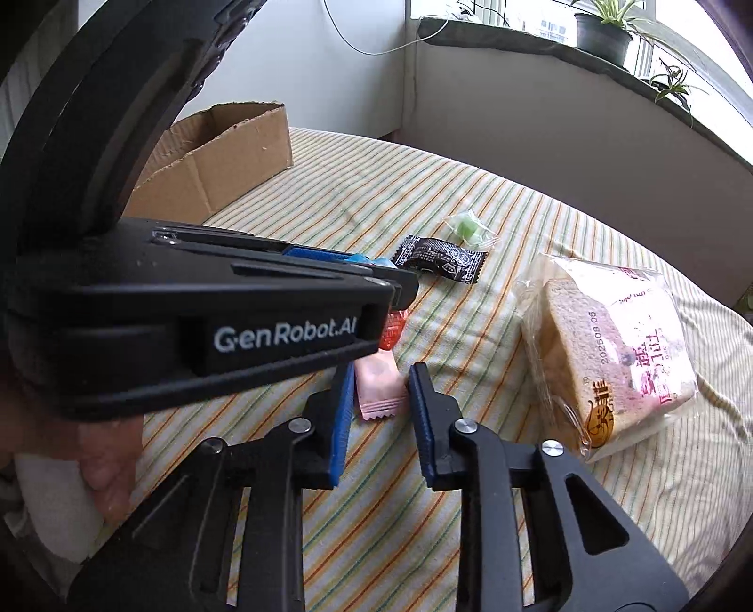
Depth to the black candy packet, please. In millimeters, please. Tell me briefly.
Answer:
Roughly 156 mm from the viewpoint.
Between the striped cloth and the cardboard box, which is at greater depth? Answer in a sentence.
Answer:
The farther one is the cardboard box.
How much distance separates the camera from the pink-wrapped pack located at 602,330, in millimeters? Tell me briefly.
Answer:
91 mm from the camera.
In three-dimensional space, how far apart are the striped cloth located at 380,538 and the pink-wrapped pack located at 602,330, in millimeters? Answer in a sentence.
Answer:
It comes to 117 mm.
